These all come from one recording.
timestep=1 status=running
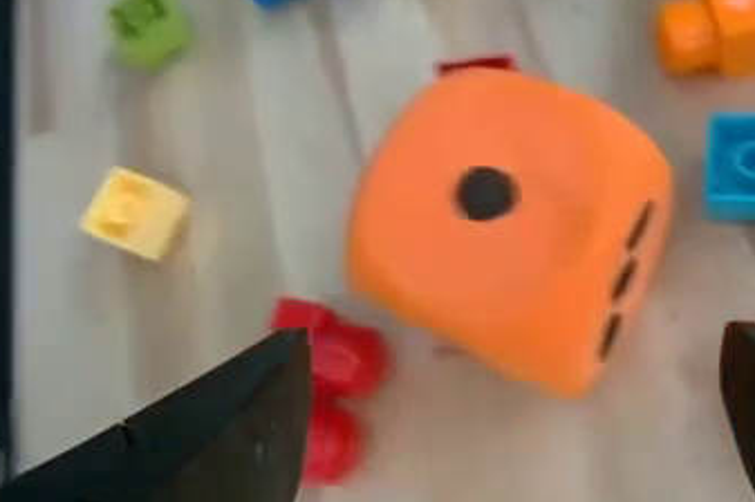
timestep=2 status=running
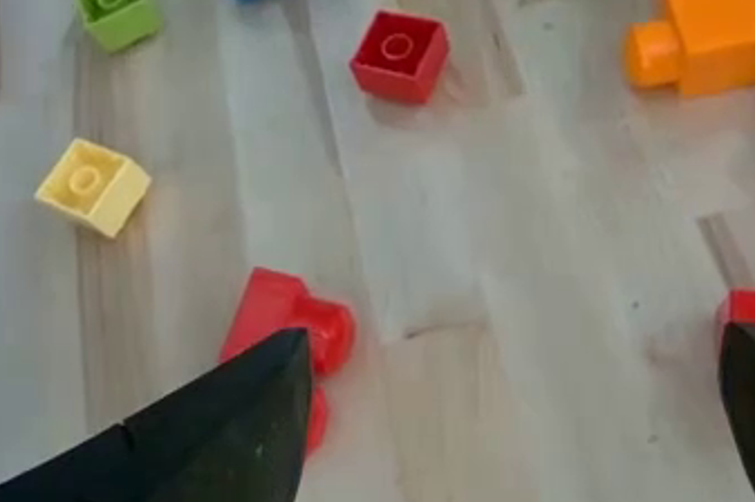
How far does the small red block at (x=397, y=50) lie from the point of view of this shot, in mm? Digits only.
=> 322
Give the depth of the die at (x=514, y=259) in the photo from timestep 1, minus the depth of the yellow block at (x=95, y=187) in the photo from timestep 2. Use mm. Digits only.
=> -109
